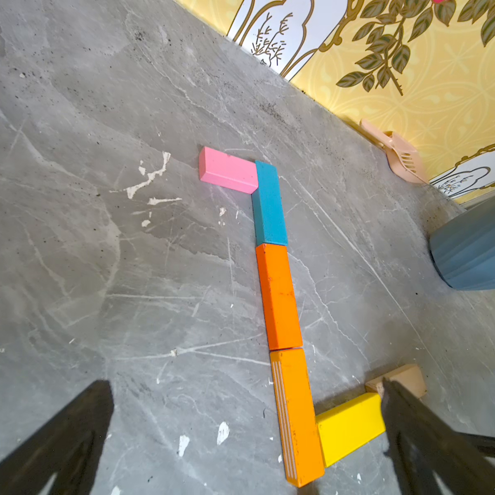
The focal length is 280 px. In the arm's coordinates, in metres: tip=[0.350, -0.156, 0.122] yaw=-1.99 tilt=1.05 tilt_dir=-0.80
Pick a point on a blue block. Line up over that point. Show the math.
Blue block: pixel (268, 207)
Where the gripper would land: (147, 393)
Offset right in the picture ≈ 0.093 m
Offset up in the picture ≈ 0.157 m
Picture right, in the arm's axes = (cos(yaw), sin(yaw)) = (cos(-1.99), sin(-1.99)) = (-0.407, -0.913)
Picture up, in the arm's axes = (-sin(yaw), cos(yaw)) = (0.913, -0.407)
Move = offset right × picture right + offset up × picture up = 0.093 × (-0.407, -0.913) + 0.157 × (0.913, -0.407) = (0.105, -0.149) m
New position = tip + move = (0.350, -0.156) + (0.105, -0.149) = (0.455, -0.305) m
Distance to move = √(0.105² + (-0.149)²) = 0.182 m
Already lined up (within 0.02 m)? 0.182 ≥ 0.02, so no
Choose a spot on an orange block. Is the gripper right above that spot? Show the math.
Orange block: pixel (303, 465)
Where the gripper would land: (147, 393)
Offset right in the picture ≈ 0.118 m
Offset up in the picture ≈ -0.045 m
Picture right, in the arm's axes = (cos(yaw), sin(yaw)) = (cos(-1.99), sin(-1.99)) = (-0.407, -0.913)
Picture up, in the arm's axes = (-sin(yaw), cos(yaw)) = (0.913, -0.407)
Move = offset right × picture right + offset up × picture up = 0.118 × (-0.407, -0.913) + (-0.045) × (0.913, -0.407) = (-0.089, -0.089) m
New position = tip + move = (0.350, -0.156) + (-0.089, -0.089) = (0.261, -0.245) m
Distance to move = √((-0.089)² + (-0.089)²) = 0.126 m
Lined up (within 0.02 m)? 0.126 ≥ 0.02, so no
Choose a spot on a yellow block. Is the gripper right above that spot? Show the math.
Yellow block: pixel (350, 425)
Where the gripper would land: (147, 393)
Offset right in the picture ≈ 0.175 m
Offset up in the picture ≈ -0.024 m
Picture right, in the arm's axes = (cos(yaw), sin(yaw)) = (cos(-1.99), sin(-1.99)) = (-0.407, -0.913)
Picture up, in the arm's axes = (-sin(yaw), cos(yaw)) = (0.913, -0.407)
Move = offset right × picture right + offset up × picture up = 0.175 × (-0.407, -0.913) + (-0.024) × (0.913, -0.407) = (-0.093, -0.150) m
New position = tip + move = (0.350, -0.156) + (-0.093, -0.150) = (0.257, -0.306) m
Distance to move = √((-0.093)² + (-0.150)²) = 0.176 m
Lined up (within 0.02 m)? 0.176 ≥ 0.02, so no
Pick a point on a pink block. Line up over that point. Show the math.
Pink block: pixel (227, 170)
Where the gripper would land: (147, 393)
Offset right in the picture ≈ 0.044 m
Offset up in the picture ≈ 0.179 m
Picture right, in the arm's axes = (cos(yaw), sin(yaw)) = (cos(-1.99), sin(-1.99)) = (-0.407, -0.913)
Picture up, in the arm's axes = (-sin(yaw), cos(yaw)) = (0.913, -0.407)
Move = offset right × picture right + offset up × picture up = 0.044 × (-0.407, -0.913) + 0.179 × (0.913, -0.407) = (0.146, -0.113) m
New position = tip + move = (0.350, -0.156) + (0.146, -0.113) = (0.496, -0.269) m
Distance to move = √(0.146² + (-0.113)²) = 0.185 m
Already lined up (within 0.02 m)? 0.185 ≥ 0.02, so no
